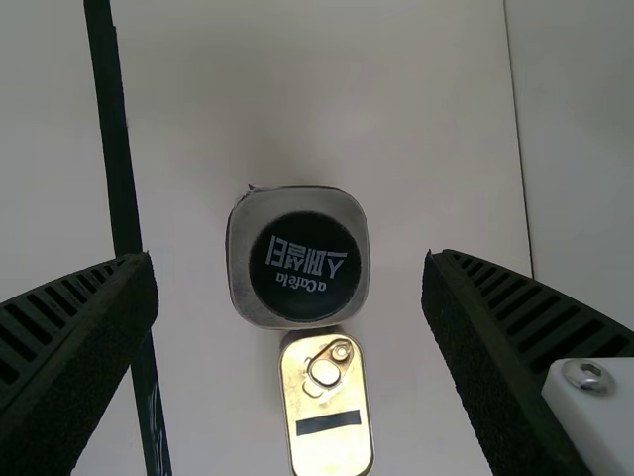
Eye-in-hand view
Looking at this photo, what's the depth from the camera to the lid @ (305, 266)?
approx. 0.13 metres
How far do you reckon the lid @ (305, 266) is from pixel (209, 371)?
approx. 0.20 metres
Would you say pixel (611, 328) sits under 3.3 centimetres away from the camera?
nope
